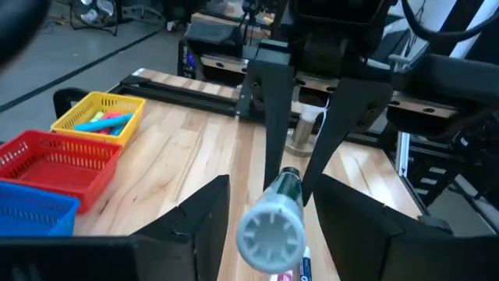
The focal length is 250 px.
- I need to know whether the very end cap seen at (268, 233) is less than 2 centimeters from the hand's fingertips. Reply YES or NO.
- NO
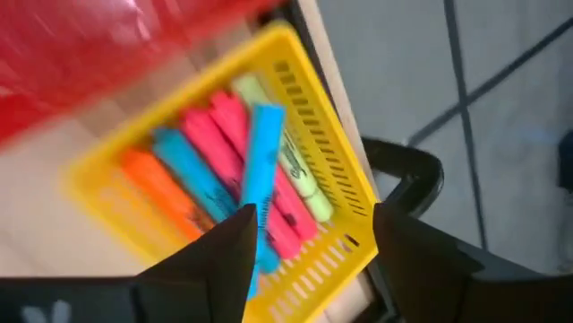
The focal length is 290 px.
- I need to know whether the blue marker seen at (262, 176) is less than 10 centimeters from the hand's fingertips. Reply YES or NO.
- YES
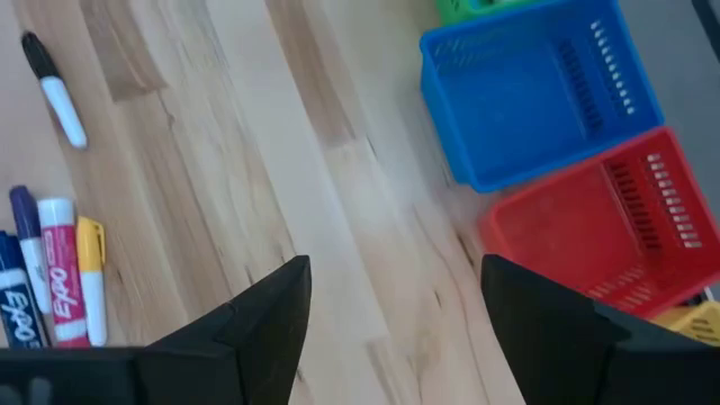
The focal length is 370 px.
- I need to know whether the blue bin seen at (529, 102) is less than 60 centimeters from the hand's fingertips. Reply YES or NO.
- YES
